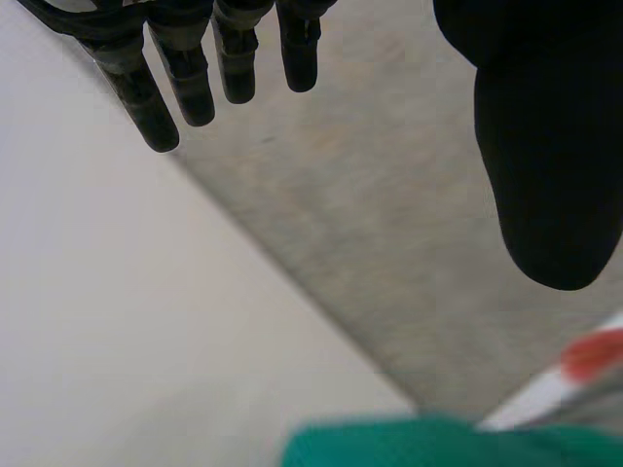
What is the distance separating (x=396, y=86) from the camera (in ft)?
1.606

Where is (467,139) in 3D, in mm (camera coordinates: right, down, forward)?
(193, -121, 473)

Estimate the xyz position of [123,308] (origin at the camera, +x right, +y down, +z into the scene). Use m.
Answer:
(-0.216, 0.082, 0.433)

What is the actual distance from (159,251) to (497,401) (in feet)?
1.552

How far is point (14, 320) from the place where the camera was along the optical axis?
391 mm

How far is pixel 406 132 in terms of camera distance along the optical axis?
491 millimetres

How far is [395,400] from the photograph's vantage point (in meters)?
0.490

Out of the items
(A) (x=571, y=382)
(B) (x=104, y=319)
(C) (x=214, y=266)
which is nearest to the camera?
(A) (x=571, y=382)

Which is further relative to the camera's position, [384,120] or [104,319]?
[384,120]

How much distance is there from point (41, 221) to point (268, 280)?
0.281 meters

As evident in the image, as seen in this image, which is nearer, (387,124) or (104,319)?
(104,319)

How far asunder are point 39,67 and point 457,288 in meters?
0.696

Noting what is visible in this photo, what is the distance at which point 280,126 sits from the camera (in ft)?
1.748

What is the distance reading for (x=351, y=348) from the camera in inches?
20.30

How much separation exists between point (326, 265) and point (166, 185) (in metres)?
0.256

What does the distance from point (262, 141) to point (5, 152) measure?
0.332 m

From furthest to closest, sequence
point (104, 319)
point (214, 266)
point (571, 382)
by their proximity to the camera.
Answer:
point (214, 266)
point (104, 319)
point (571, 382)

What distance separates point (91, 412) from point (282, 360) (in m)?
0.205

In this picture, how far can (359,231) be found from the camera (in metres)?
0.517

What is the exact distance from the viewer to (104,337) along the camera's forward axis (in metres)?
0.412

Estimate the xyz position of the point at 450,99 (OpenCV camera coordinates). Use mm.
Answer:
(172, -171, 475)

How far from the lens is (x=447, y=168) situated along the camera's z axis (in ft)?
1.581
